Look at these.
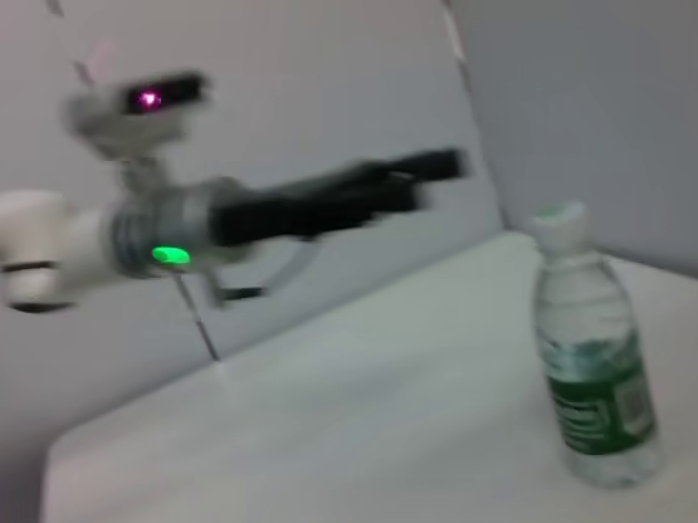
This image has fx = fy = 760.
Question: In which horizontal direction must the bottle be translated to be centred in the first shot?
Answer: left

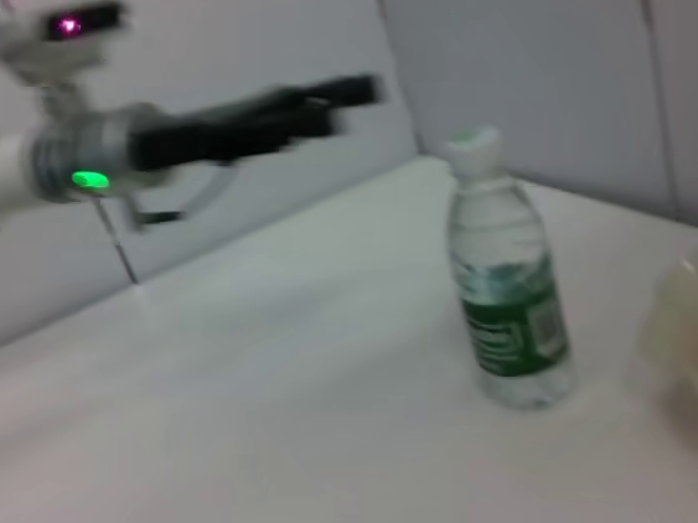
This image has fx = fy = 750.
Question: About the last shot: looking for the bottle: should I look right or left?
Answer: right

